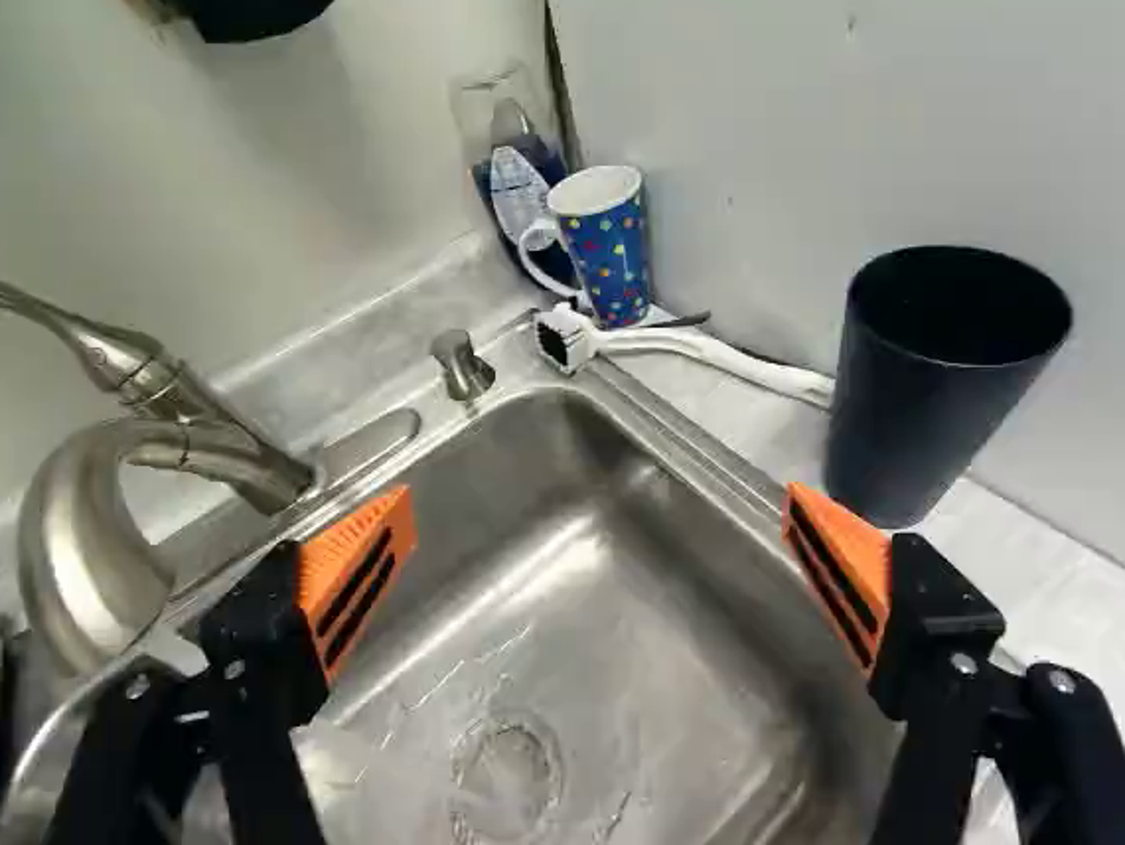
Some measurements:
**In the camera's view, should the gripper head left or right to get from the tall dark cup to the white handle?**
Left.

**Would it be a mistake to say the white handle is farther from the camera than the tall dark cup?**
No.

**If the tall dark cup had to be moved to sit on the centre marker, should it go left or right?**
Left.

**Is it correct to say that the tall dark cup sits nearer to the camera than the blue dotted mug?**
Yes.

